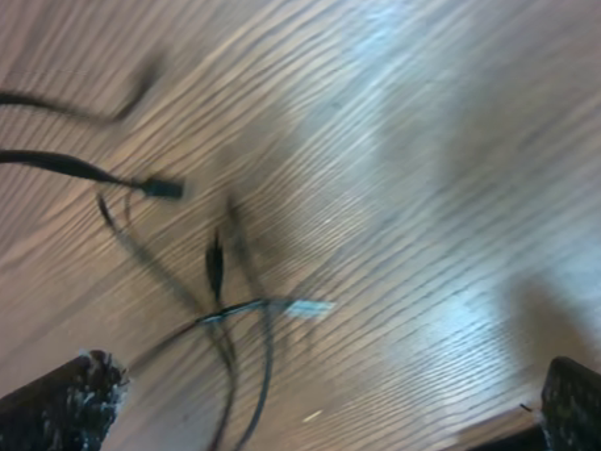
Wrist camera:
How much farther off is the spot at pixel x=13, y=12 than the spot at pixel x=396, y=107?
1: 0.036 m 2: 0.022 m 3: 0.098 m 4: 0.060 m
4: 0.060 m
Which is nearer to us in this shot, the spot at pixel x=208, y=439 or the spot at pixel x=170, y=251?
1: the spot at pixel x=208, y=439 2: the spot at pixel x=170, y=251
2: the spot at pixel x=170, y=251
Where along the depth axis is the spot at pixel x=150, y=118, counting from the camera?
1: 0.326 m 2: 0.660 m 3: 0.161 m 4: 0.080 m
1: 0.326 m
